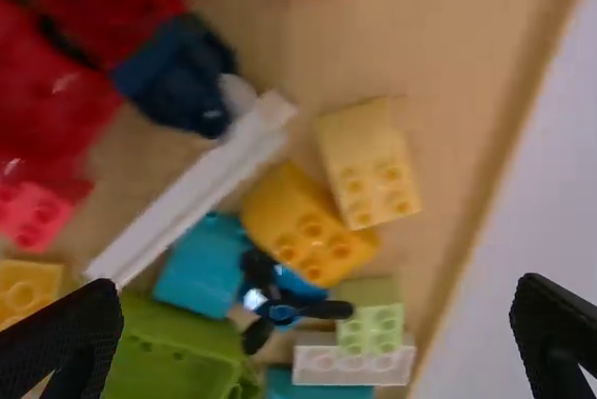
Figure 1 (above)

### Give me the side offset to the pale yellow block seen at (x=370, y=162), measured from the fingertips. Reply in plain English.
The TCP must translate sideways to align with the pale yellow block seen at (x=370, y=162), by 2 centimeters to the right.

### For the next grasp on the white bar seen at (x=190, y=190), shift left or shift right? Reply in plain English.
The lateral correction needed for the white bar seen at (x=190, y=190) is to the left.

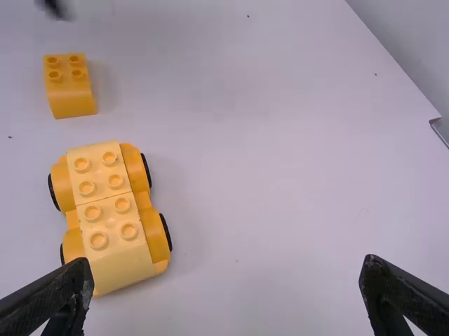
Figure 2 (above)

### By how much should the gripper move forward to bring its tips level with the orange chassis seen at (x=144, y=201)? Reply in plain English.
To be level with the orange chassis seen at (x=144, y=201), the gripper must still advance 8 centimeters.

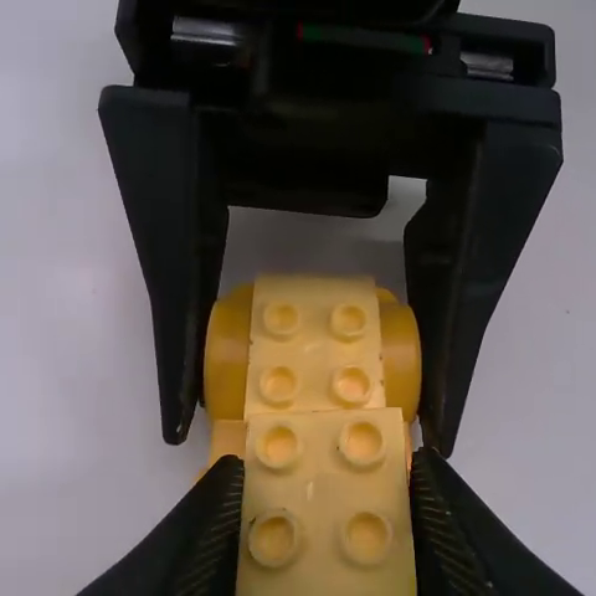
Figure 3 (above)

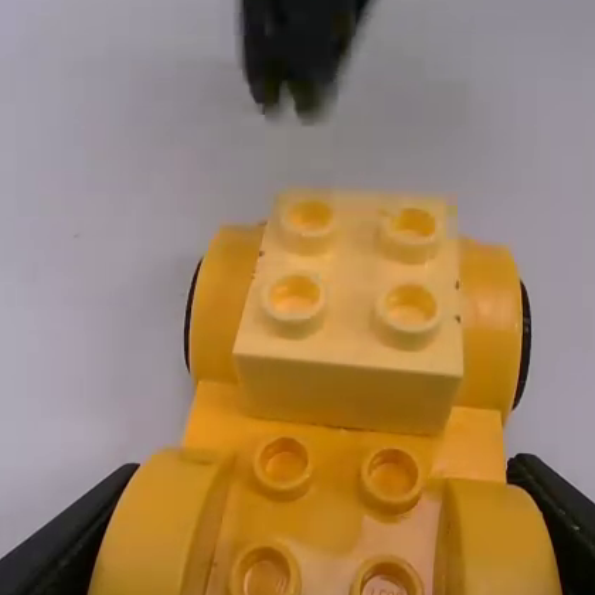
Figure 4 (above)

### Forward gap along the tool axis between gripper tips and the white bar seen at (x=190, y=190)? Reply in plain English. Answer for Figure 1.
The along-axis distance from the fingertips to the white bar seen at (x=190, y=190) works out to 5 centimeters.

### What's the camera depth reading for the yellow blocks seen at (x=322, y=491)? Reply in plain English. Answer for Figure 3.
The camera sees the yellow blocks seen at (x=322, y=491) at a depth of 10 centimeters.

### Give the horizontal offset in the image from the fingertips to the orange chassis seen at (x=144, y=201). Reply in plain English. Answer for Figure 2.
The lateral offset of the orange chassis seen at (x=144, y=201) from the gripper fingertips is 5 centimeters to the left.

